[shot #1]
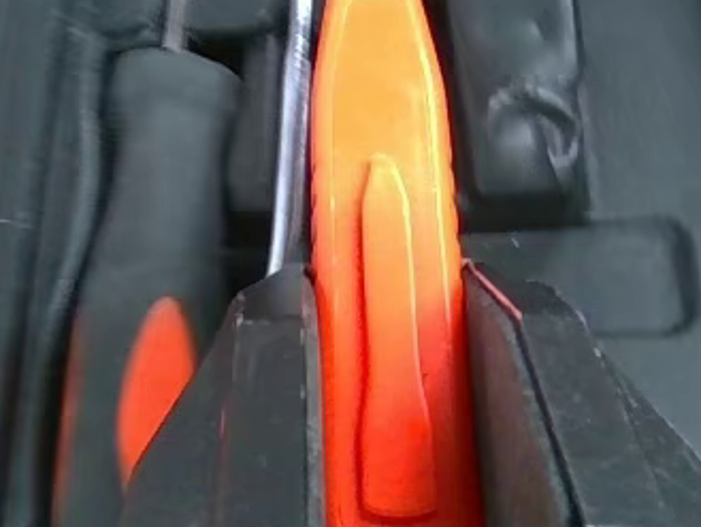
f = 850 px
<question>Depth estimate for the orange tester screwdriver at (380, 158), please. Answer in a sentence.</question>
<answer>The depth is 10 cm.</answer>
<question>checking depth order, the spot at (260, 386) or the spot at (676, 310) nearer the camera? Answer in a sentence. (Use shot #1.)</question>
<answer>The closer one is the spot at (260, 386).</answer>
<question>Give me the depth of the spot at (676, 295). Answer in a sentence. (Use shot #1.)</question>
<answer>I'd say 13 cm.</answer>
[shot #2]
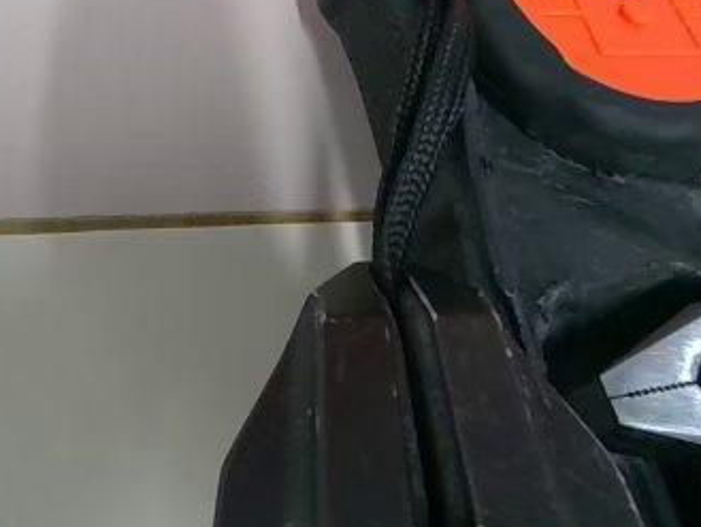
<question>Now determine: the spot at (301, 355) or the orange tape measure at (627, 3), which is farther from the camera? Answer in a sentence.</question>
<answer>I'd go with the orange tape measure at (627, 3).</answer>
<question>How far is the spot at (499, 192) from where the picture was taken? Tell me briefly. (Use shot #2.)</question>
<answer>11 cm or so.</answer>
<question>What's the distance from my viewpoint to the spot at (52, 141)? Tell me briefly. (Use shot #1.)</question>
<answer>About 13 cm from the camera.</answer>
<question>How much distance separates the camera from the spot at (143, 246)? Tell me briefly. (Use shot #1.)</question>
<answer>12 cm, roughly.</answer>
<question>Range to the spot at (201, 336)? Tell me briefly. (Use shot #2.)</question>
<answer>About 11 cm from the camera.</answer>
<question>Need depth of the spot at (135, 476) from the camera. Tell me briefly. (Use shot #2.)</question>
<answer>Roughly 10 cm from the viewpoint.</answer>
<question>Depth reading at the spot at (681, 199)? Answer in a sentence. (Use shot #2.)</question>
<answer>Its depth is about 12 cm.</answer>
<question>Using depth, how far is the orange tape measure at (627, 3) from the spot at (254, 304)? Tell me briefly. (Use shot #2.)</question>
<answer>Estimated: 7 cm.</answer>
